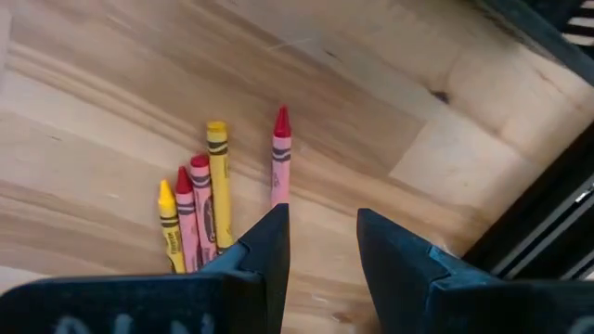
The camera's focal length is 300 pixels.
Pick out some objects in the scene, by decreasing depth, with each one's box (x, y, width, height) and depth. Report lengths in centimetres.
yellow crayon: [158, 180, 28, 94]; 14.7 cm
red crayon: [175, 166, 26, 107]; 14.3 cm
red crayon: [271, 105, 20, 102]; 14.2 cm
red crayon: [190, 154, 27, 111]; 13.9 cm
yellow crayon: [207, 122, 26, 129]; 13.3 cm

